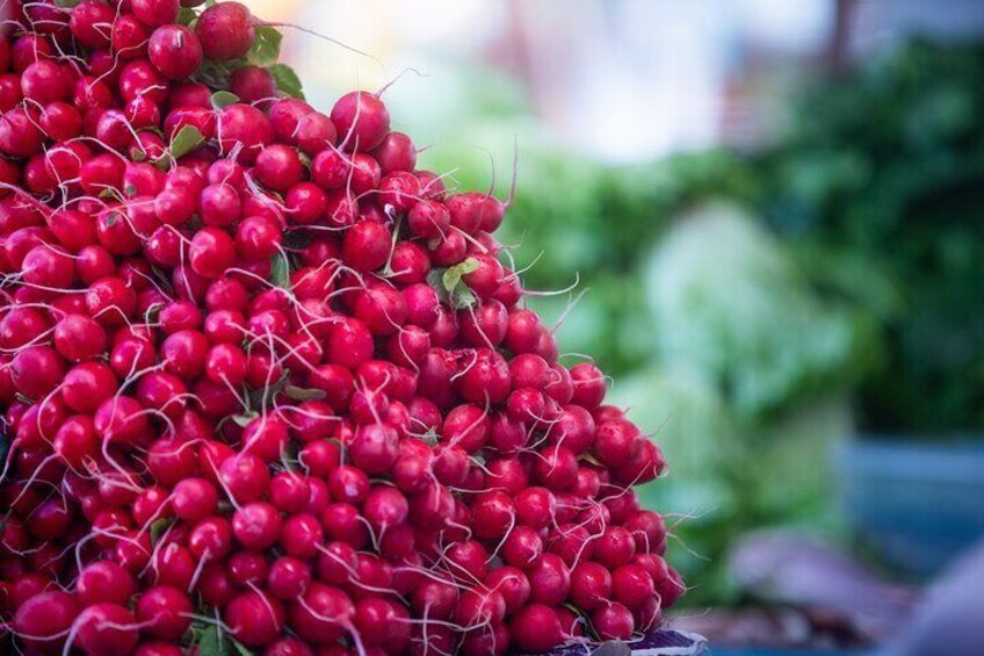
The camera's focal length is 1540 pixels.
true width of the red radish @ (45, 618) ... 2.9 centimetres.
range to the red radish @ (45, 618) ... 66.7 centimetres.
